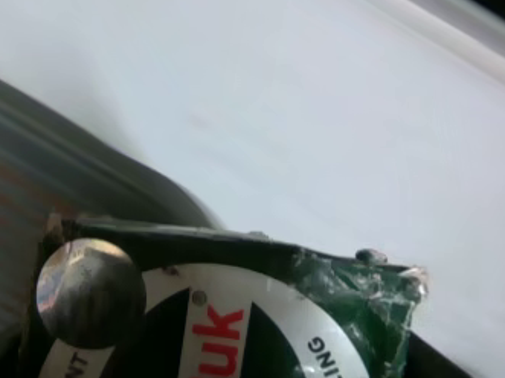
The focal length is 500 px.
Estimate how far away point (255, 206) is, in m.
0.557
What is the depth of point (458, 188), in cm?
46.2
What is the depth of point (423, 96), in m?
0.418
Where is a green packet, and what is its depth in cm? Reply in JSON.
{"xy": [252, 358], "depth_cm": 7.2}
